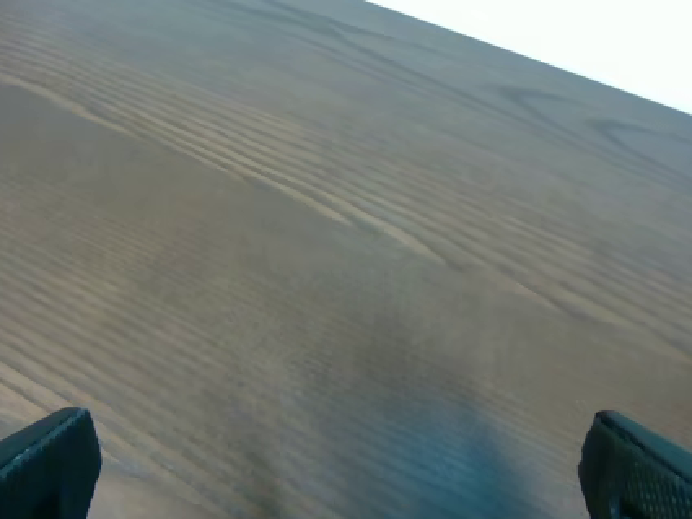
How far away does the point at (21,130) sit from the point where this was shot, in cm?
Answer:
about 33.3 cm
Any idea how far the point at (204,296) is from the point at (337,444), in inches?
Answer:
about 4.0 in
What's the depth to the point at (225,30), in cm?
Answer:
about 48.0 cm
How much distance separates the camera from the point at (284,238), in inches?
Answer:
about 12.3 in
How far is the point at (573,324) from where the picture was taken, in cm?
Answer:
about 31.0 cm
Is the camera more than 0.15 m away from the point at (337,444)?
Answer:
yes
